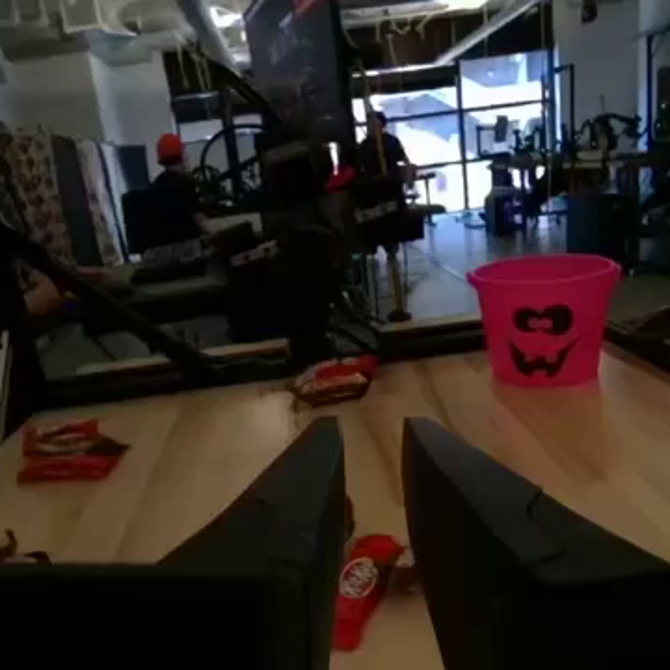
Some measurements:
Is a small rightward camera yaw a good way to centre the hot pink bucket at pixel (544, 291)? Answer in JSON. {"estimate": "yes"}
Which way should the hot pink bucket at pixel (544, 291) be pushed to move it toward the middle of the photo, right or left? Answer in JSON. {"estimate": "left"}
